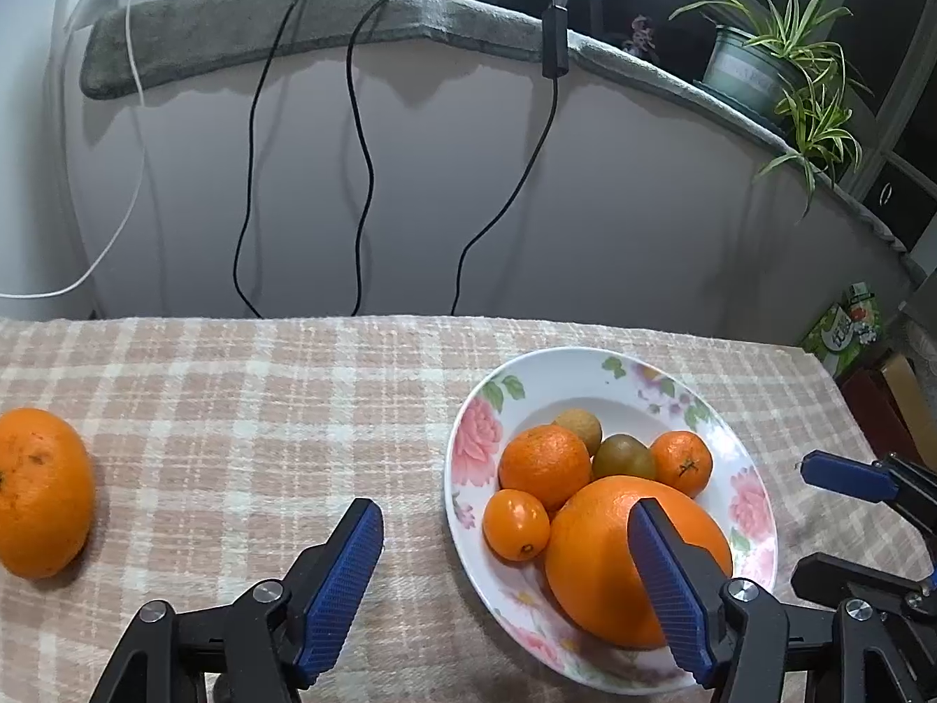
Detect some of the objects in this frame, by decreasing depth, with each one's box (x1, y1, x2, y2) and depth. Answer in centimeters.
green snack package: [801, 283, 882, 378], 66.4 cm
green potted plant: [756, 57, 862, 218], 28.2 cm
white floral plate: [444, 347, 777, 694], 24.0 cm
brown round fruit: [553, 409, 603, 457], 20.3 cm
dark round fruit: [592, 434, 657, 480], 19.8 cm
large orange fruit: [498, 425, 592, 512], 16.8 cm
large orange fruit: [545, 476, 732, 648], 13.3 cm

